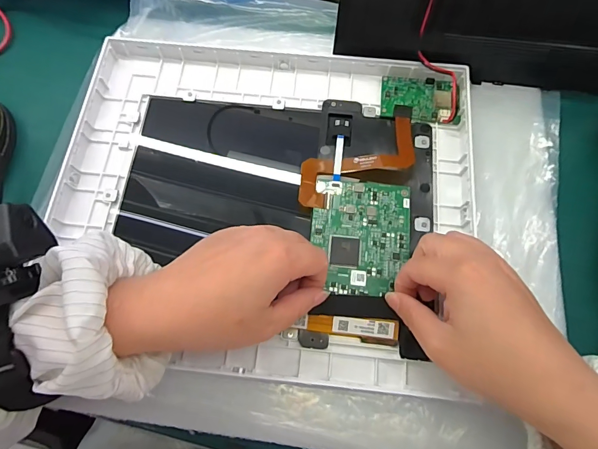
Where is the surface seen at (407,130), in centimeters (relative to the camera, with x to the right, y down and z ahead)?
(8.6, -7.4, 30.4)

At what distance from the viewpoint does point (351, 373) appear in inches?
9.97

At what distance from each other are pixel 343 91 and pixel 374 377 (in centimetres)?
22.5

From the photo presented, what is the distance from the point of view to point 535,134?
1.032 feet

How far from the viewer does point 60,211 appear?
286 millimetres

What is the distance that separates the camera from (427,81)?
0.323 meters

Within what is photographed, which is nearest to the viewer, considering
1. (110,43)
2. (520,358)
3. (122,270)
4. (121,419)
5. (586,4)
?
(520,358)

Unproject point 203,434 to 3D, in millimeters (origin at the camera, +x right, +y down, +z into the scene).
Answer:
(-61, 133, 244)

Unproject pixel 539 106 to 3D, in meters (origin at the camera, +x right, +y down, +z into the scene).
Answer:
(0.205, -0.101, 0.326)

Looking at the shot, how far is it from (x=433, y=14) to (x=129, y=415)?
35.2 cm

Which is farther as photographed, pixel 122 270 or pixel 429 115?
pixel 429 115

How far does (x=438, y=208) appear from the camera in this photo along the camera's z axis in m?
0.288

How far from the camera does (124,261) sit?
8.69 inches

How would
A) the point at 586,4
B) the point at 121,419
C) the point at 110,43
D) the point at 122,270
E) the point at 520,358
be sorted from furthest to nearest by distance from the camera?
the point at 110,43
the point at 586,4
the point at 121,419
the point at 122,270
the point at 520,358

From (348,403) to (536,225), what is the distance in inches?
7.43

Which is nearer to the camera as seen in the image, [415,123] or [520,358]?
[520,358]

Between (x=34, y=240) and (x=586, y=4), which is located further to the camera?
(x=586, y=4)

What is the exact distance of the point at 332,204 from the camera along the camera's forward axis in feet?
0.922

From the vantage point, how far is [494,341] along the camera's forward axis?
0.184 m

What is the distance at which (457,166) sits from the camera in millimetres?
299

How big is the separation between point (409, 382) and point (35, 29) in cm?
47.3

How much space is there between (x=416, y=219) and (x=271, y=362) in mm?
144

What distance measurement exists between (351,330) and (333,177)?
0.367 ft
